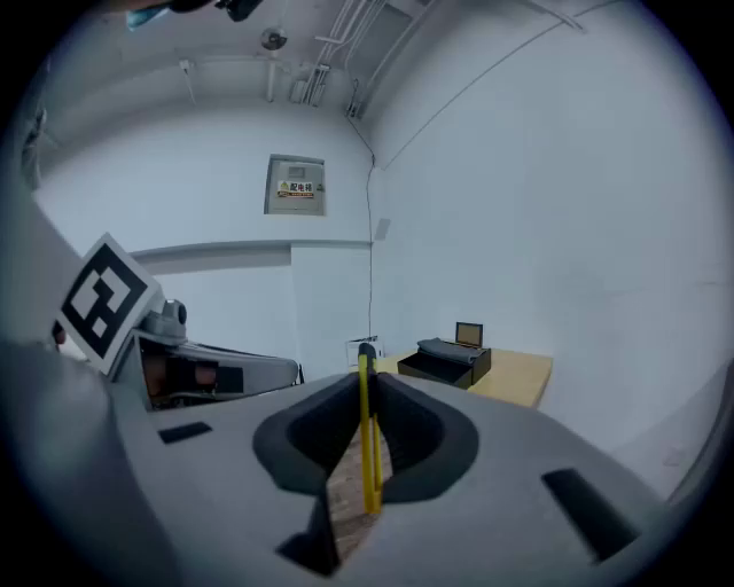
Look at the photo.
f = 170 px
Input: Work out how far pixel column 415, row 234 is from the box @ column 447, row 366.
Output: Close to 84.1 centimeters.
Input: How far is pixel column 384, row 273 away from pixel column 250, row 339?
Output: Close to 114.8 centimeters.
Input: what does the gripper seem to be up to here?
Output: holding or moving a thin yellow object
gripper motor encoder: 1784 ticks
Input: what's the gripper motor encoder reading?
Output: 1784 ticks
Input: Next: the box @ column 447, row 366 or pixel column 250, row 339, which is closer to the camera?
Output: The box @ column 447, row 366 is in front.
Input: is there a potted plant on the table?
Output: no, there's no potted plant on the table.
Input: how far away is pixel column 411, row 342 from the camera in this shot
Output: Estimated at 118.8 centimeters.
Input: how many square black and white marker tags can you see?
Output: there's one marker tag.
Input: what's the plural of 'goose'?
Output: geese
